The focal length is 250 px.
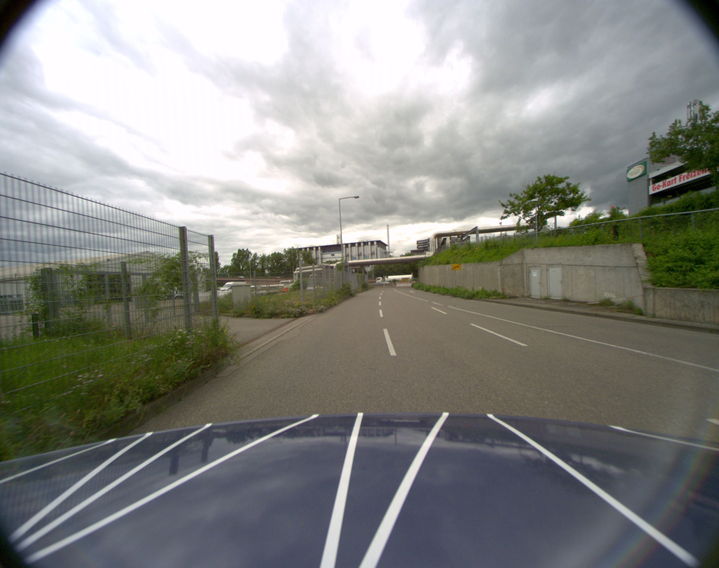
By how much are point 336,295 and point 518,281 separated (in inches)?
521

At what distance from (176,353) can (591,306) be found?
14.9m

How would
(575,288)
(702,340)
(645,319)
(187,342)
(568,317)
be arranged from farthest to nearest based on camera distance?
(575,288) → (568,317) → (645,319) → (702,340) → (187,342)

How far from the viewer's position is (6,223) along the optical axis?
2352mm

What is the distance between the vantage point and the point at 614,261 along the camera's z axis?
1107cm

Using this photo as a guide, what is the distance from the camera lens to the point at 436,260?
37.2 metres

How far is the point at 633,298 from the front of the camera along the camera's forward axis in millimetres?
8746

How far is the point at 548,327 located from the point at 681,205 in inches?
464

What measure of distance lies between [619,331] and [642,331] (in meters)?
0.60

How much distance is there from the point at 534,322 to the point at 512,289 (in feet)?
32.2

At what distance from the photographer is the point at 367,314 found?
12944 millimetres

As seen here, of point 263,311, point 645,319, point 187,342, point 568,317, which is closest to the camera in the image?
point 187,342

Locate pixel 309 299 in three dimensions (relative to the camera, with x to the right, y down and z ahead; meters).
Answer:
(-2.72, 0.67, 13.35)

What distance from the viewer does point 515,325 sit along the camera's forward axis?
27.4 feet

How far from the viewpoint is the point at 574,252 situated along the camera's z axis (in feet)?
42.5

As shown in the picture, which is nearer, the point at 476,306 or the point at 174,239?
the point at 174,239

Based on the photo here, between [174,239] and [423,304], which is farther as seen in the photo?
[423,304]

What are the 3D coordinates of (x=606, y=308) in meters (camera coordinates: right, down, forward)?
(10.29, 0.91, 10.59)

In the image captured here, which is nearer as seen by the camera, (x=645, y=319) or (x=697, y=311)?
(x=697, y=311)

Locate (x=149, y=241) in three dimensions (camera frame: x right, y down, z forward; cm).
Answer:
(-332, -71, 397)

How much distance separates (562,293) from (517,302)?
225 cm

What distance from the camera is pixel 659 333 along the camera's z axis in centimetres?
679

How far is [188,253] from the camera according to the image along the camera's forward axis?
4820 millimetres
